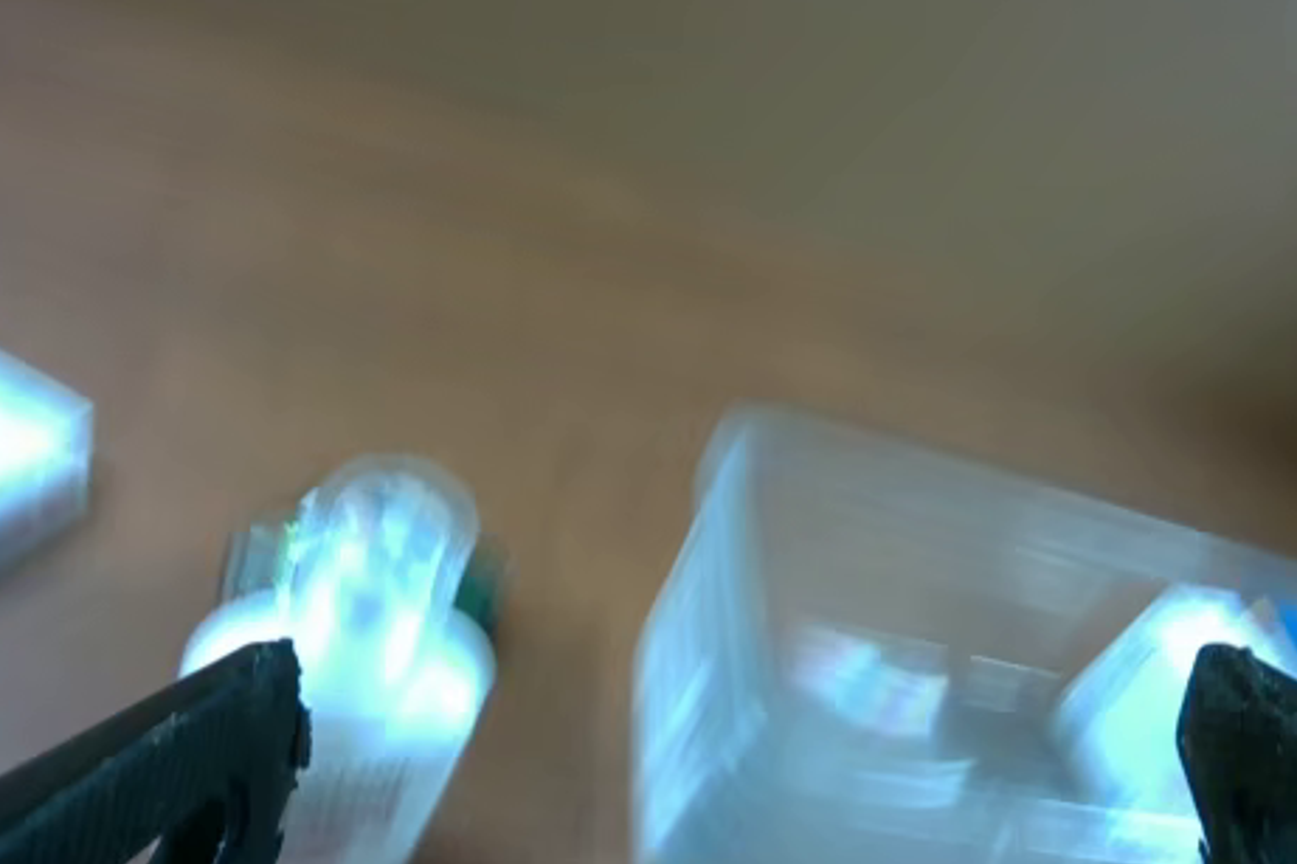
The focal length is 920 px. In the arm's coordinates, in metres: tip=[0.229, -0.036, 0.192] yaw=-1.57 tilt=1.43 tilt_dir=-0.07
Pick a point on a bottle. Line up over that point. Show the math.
Bottle: at (347, 586)
Spot straight below the gripper: below the image
Gap right in the image ≈ -0.048 m
Gap up in the image ≈ 0.056 m
Image right, in the arm's axes = (cos(yaw), sin(yaw)) = (cos(-1.57), sin(-1.57)) = (0.001, -1.000)
Image up, in the arm's axes = (-sin(yaw), cos(yaw)) = (1.000, 0.001)
Move = gap right * image right + gap up * image up = -0.048 * (0.001, -1.000) + 0.056 * (1.000, 0.001) = (0.056, 0.048) m
New position = tip + move = (0.229, -0.036) + (0.056, 0.048) = (0.285, 0.012) m
Distance to move = sqrt(0.056^2 + 0.048^2) = 0.074 m
Lined up already (within 0.02 m)? 0.074 >= 0.02, so no
